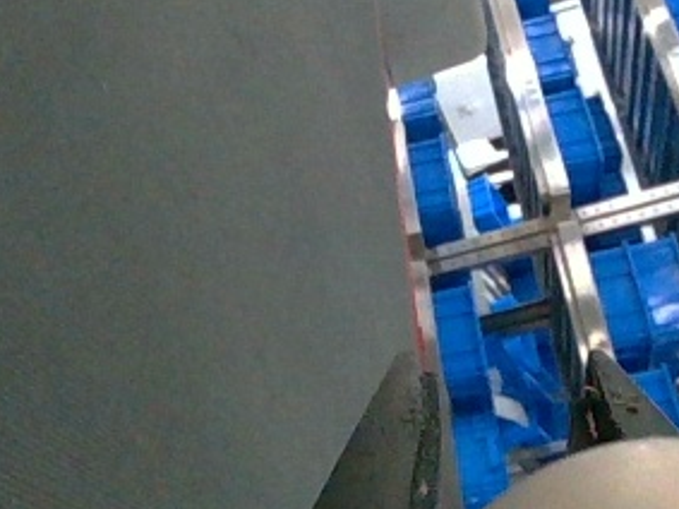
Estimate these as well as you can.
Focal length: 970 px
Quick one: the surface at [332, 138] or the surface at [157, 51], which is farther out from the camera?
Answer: The surface at [332, 138] is the more distant one.
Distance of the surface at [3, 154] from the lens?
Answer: That's 325 mm.
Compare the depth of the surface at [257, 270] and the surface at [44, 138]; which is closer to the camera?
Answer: The surface at [44, 138] sits closer.
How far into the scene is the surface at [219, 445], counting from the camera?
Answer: Its depth is about 447 mm.
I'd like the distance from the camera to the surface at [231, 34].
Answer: I'd say 614 mm.
